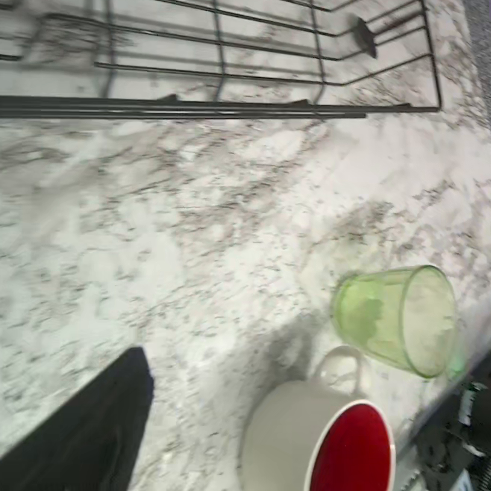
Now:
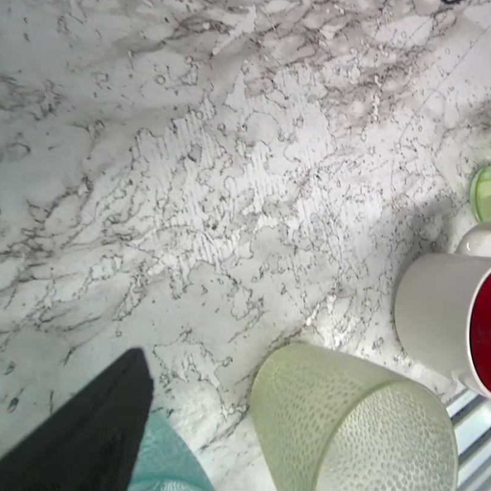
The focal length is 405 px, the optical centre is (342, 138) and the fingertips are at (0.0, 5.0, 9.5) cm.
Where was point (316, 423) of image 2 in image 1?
out of view
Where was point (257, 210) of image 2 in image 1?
[80, 366]
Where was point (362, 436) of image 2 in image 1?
out of view
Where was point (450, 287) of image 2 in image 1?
[298, 432]
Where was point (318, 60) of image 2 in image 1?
[175, 184]
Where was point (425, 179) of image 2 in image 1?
[287, 300]
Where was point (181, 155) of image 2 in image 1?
out of view
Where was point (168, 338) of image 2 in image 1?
out of view
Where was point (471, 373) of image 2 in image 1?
out of view
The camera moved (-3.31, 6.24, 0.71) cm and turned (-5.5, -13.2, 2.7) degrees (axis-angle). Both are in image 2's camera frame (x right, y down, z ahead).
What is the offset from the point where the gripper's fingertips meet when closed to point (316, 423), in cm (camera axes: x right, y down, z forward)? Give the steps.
Same point in image 1: out of view, so can't triangulate
Estimated depth ≈ 17.5 cm
Right of the camera ≈ -1.1 cm
Down from the camera ≈ 11.5 cm
From the fingertips = (right, down, depth) − fingertips = (-1.1, 11.5, 17.5) − (0.0, 5.0, 9.5) = (-1.1, 6.5, 8.0) cm
Between the fingers? no
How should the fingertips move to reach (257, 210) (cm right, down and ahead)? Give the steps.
Same point in image 1: (80, 366)
Lens distortion: small, but non-square pixels can throw off triangulation
Estimated depth ≈ 27.3 cm
Right of the camera ≈ -5.7 cm
Down from the camera ≈ 4.6 cm
From the fingertips = (right, down, depth) − fingertips = (-5.7, 4.6, 27.3) − (0.0, 5.0, 9.5) = (-5.7, -0.4, 17.8) cm
Between the fingers? no
